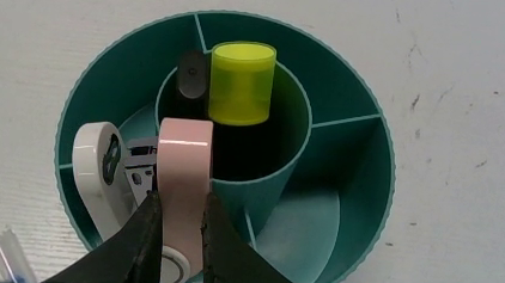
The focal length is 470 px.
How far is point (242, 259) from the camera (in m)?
0.093
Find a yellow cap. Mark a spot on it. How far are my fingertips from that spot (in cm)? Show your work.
Where the fingertips would meet: pixel (183, 204), depth ≈ 14.9 cm
Yellow cap: pixel (242, 65), depth ≈ 18.4 cm
Forward = object depth − fingertip depth = 18.4 − 14.9 = 3.5 cm
Right of the fingertips ≈ 2.1 cm
Down from the fingertips ≈ -5.1 cm
Distance = √(forward² + right² + down²) = √(3.5² + 2.1² + (-5.1)²) = 6.5 cm
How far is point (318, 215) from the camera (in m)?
0.266
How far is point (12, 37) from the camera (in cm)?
33.9
